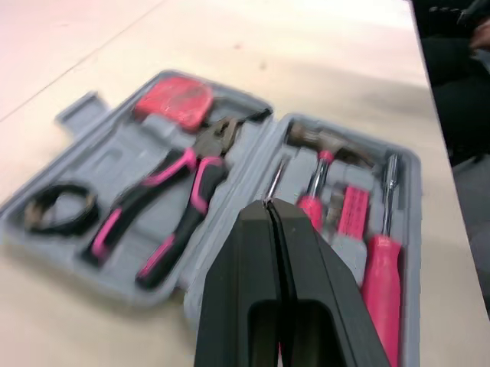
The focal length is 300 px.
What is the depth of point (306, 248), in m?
0.068
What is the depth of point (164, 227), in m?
0.190
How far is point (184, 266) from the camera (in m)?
0.171
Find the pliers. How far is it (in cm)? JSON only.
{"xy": [203, 158], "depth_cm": 22.5}
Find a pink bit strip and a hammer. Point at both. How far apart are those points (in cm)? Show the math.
Pink bit strip: pixel (187, 160), depth ≈ 21.9 cm
Hammer: pixel (331, 145), depth ≈ 24.8 cm
Offset across the image ≈ 11.4 cm
Depth offset = 24.8 − 21.9 = 2.9 cm
Total distance = √(offset across the image² + depth offset²) = √(11.4² + 2.9²) = 11.8 cm
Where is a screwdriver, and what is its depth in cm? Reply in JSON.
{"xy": [380, 290], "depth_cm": 16.5}
